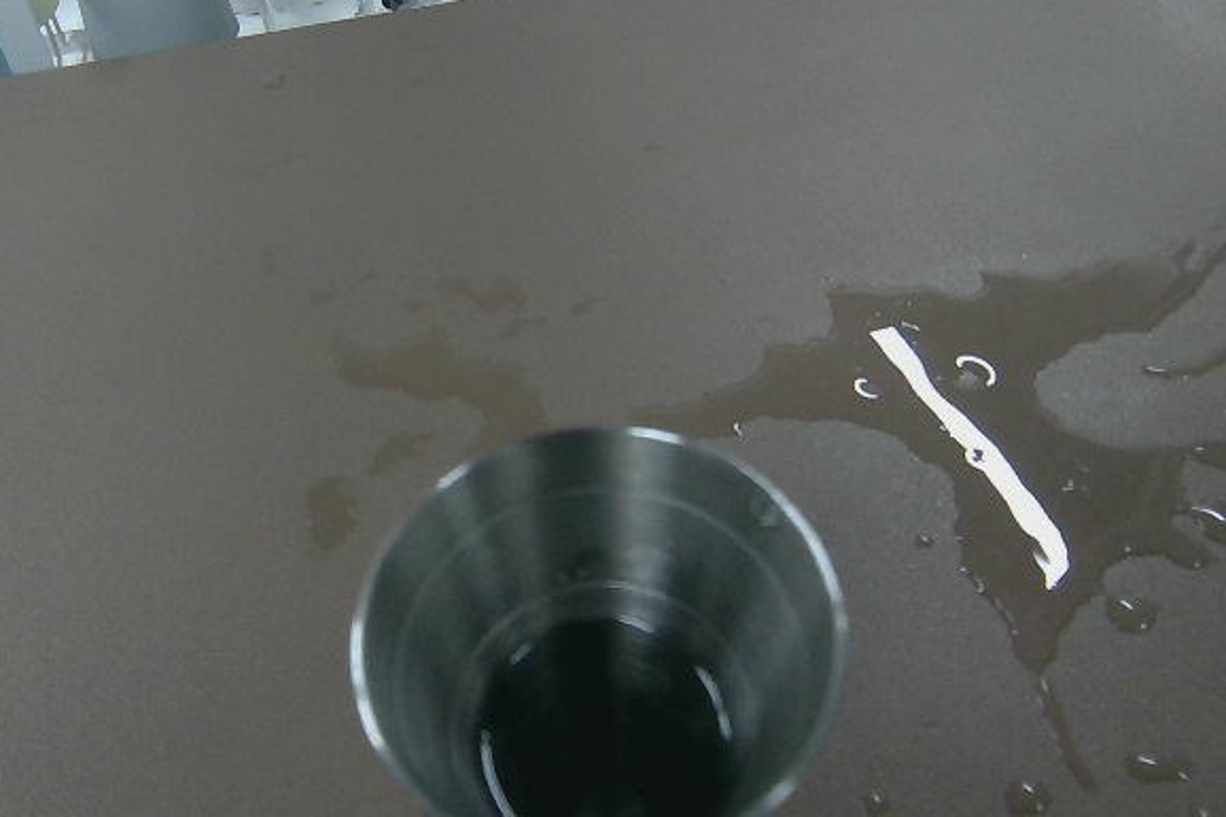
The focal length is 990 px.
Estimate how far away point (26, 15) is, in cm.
46.5
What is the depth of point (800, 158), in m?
0.355
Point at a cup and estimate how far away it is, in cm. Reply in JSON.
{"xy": [601, 627], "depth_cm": 12.0}
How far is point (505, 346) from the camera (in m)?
0.293
